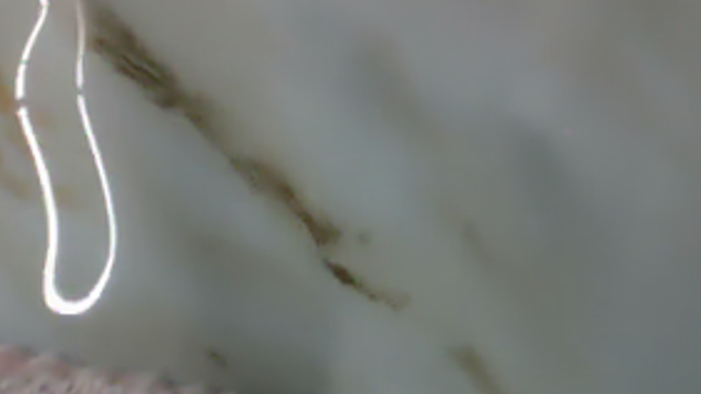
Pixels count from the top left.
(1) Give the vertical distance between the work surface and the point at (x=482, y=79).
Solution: 0.0 in
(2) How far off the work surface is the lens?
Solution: 13.4 in
